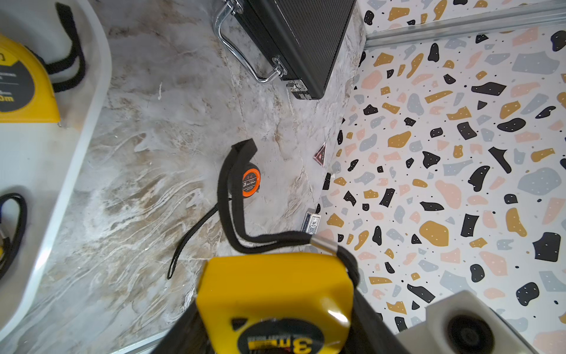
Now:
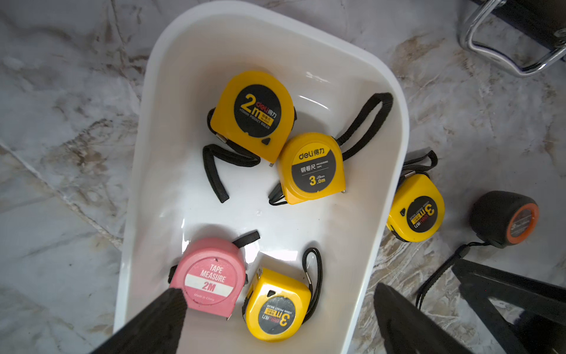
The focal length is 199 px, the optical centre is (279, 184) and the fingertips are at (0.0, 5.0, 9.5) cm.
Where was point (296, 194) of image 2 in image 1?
out of view
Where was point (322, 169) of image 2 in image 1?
[5, 83]
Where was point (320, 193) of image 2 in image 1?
[9, 116]
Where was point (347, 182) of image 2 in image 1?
[64, 114]
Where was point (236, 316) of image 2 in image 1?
out of view
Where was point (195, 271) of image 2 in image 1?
out of view
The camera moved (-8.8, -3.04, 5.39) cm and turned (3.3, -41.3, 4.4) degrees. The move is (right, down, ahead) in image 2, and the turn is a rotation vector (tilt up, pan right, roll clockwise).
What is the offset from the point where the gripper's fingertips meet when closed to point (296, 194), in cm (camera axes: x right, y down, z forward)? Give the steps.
Same point in image 1: out of view, so can't triangulate
Estimated depth ≈ 16.8 cm
Right of the camera = (x - centre x) * depth / focal length = (296 - 279) * 16.8 / 199 = 1.4 cm
Down from the camera = (y - centre y) * depth / focal length = (194 - 184) * 16.8 / 199 = 0.8 cm
From the fingertips = (right, down, depth) - fingertips = (1.4, 0.8, 16.8) - (0.0, 5.0, 9.5) = (1.4, -4.2, 7.3) cm
Between the fingers? no
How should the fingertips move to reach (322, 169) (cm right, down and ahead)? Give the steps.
Same point in image 1: (5, 83)
Lens distortion: small
With the camera's turn undone = (5, 83) rotated by (-3.3, 41.3, -4.4) degrees = (233, 142)
Parallax in x = 233 - 322 = -89 px
Pixels from centre = 233 - 279 = -46 px
Depth = (focal length * move right - pixels from centre * move ahead) / parallax = (199 * (-8.8) - (-46) * 5.39) / (-89) = (-1751.2 - (-247.94)) / (-89) = -1503.26 / (-89) = 16.9 cm
Right of the camera = (x - centre x) * depth / focal length = (322 - 279) * 16.9 / 199 = 3.7 cm
Down from the camera = (y - centre y) * depth / focal length = (169 - 184) * 16.9 / 199 = -1.3 cm
From the fingertips = (right, down, depth) - fingertips = (3.7, -1.3, 16.9) - (0.0, 5.0, 9.5) = (3.7, -6.3, 7.4) cm
Between the fingers? no
